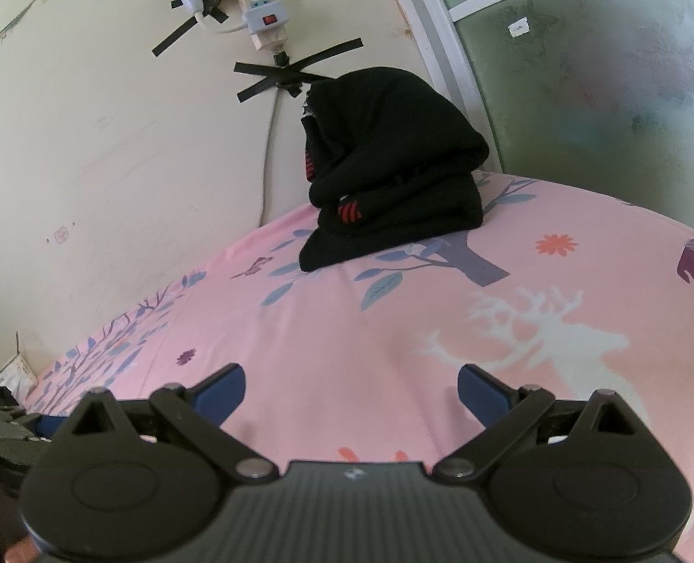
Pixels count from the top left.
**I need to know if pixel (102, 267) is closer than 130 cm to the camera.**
Yes.

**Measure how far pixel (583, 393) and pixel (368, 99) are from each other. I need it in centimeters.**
35.8 cm.

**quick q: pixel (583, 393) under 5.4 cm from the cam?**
No.

